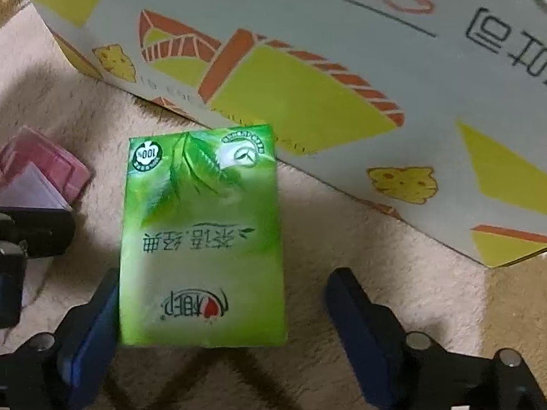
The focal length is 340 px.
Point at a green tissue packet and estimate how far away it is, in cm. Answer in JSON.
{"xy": [202, 263], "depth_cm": 10.1}
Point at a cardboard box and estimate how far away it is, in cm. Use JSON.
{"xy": [414, 67], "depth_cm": 6.5}
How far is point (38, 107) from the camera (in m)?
0.172
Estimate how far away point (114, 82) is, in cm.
16.6
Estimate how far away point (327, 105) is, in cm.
9.5
